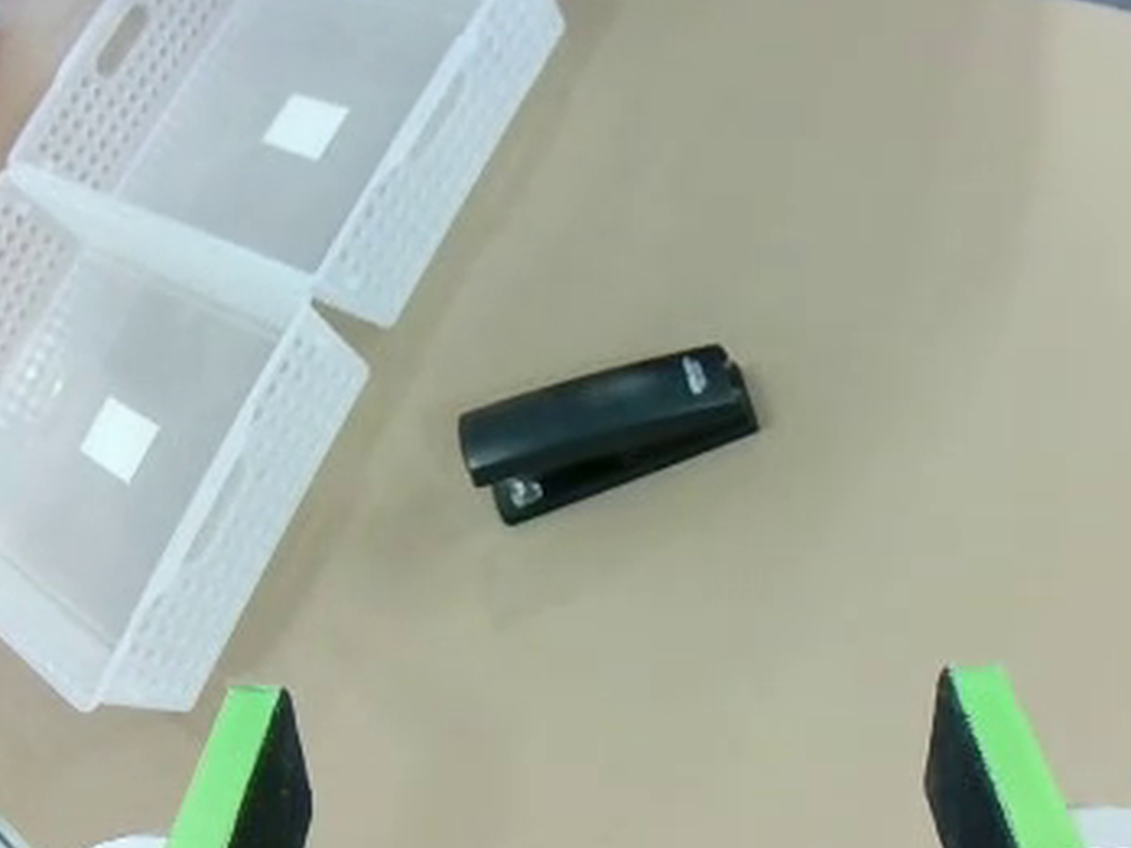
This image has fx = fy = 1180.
The maximum extent of the stapler at pixel (606, 427) is roughly 116 mm.
